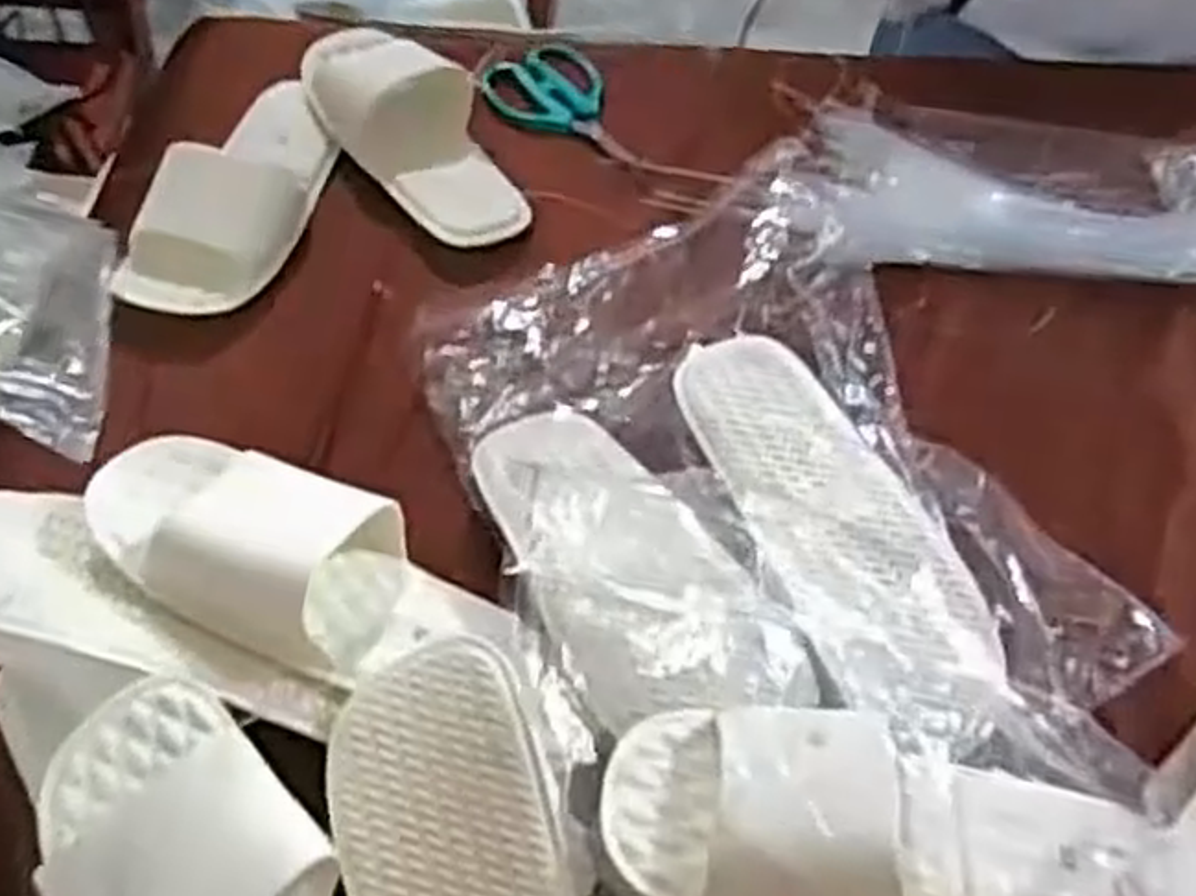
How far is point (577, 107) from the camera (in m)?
0.93
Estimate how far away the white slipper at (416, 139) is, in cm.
92.9
